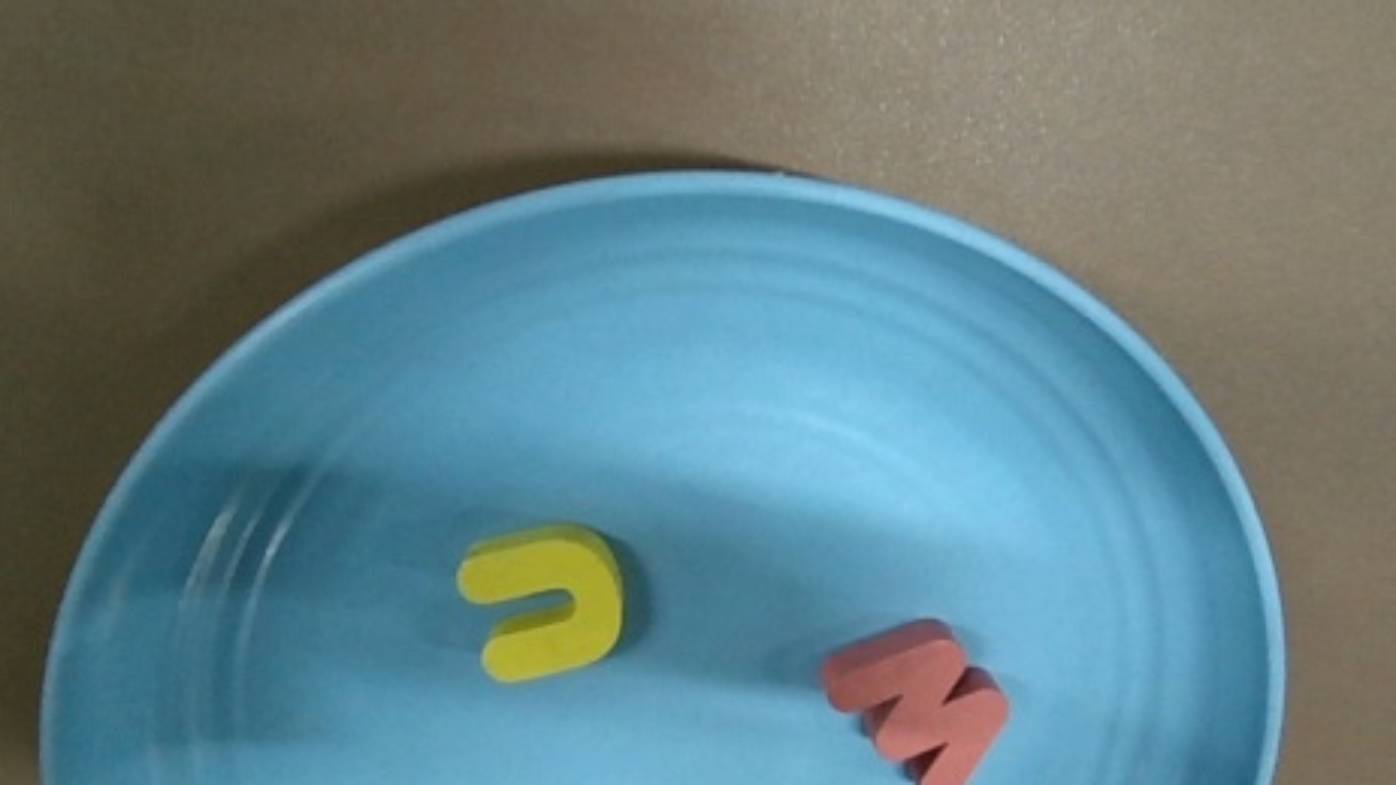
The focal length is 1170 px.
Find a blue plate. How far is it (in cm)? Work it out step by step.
Location: (838, 418)
Edges: (52, 664), (1282, 664)
Size in pixels = 1282 - 52 = 1230 px
Real size ≈ 19.0 cm
Depth = focal length * real size / size in pixels = 1170 * 19.0 / 1230 = 18.1 cm
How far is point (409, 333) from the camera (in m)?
0.17
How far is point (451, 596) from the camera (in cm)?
19.2
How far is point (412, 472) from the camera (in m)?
0.18
